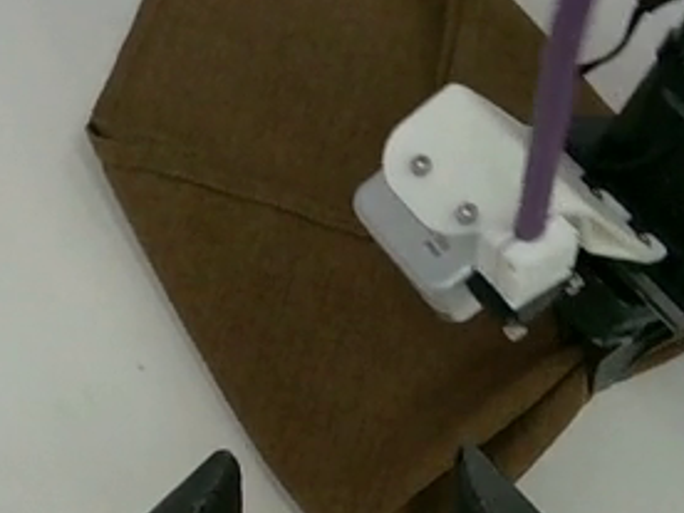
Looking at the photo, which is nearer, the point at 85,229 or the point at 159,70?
the point at 85,229

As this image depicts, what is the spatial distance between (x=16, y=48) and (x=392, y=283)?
216mm

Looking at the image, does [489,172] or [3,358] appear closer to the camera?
[489,172]

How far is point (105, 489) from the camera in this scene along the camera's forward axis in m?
0.367

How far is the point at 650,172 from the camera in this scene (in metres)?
0.292

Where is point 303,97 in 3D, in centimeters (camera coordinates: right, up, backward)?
(-1.8, 7.3, -46.5)

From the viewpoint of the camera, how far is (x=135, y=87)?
1.518 ft

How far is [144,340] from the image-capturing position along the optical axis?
0.400 m

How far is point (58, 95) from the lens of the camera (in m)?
0.460

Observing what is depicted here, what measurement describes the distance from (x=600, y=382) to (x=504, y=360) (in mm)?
39

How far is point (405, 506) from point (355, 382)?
0.057 meters

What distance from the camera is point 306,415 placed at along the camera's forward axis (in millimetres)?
379

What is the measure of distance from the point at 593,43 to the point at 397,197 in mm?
273

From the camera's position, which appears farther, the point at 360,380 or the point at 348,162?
the point at 348,162

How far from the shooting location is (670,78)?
28.4 cm

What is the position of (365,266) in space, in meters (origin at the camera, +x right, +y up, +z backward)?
(0.010, -0.005, -0.418)

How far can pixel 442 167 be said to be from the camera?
0.838 ft

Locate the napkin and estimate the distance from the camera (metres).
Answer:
(311, 219), 0.428 metres
